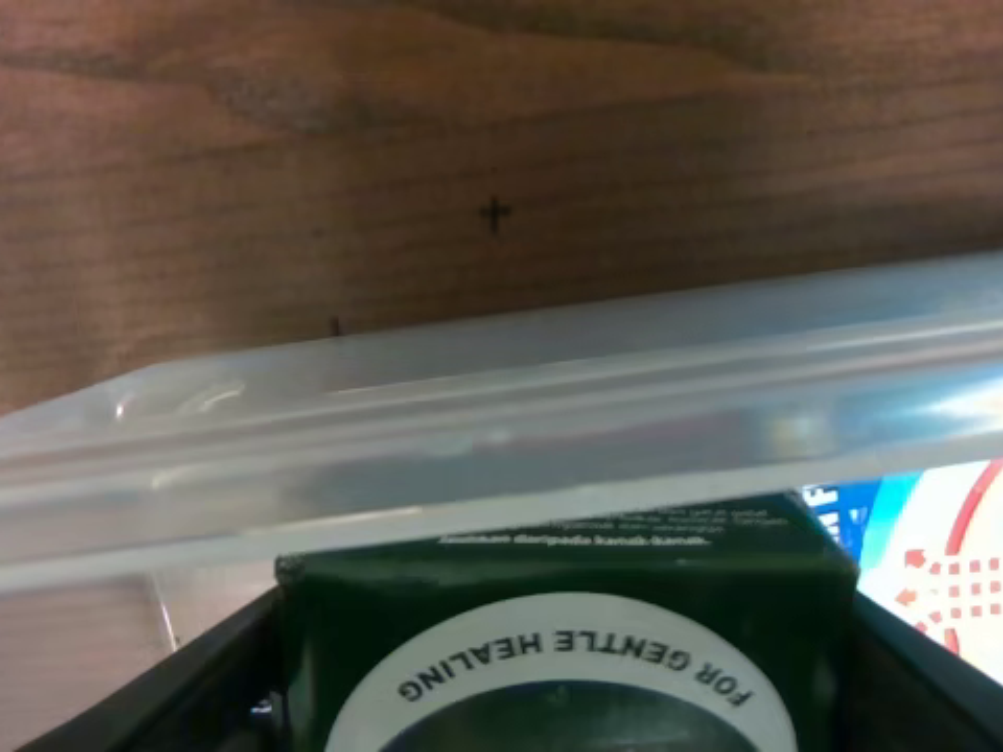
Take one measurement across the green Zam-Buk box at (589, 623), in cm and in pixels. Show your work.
Real span ≈ 6.2 cm
Edge pixels: (283, 623), (849, 623)
Apparent span = 849 - 283 = 566 px
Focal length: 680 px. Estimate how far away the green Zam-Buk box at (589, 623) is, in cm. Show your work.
Distance = focal length · real span / apparent span = 680 · 6.2 / 566 = 7.4 cm
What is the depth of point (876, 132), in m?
0.126
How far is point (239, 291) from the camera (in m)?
0.130
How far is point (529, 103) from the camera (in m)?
0.124
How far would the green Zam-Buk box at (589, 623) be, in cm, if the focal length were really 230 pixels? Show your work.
Distance = focal length · real span / apparent span = 230 · 6.2 / 566 = 2.5 cm
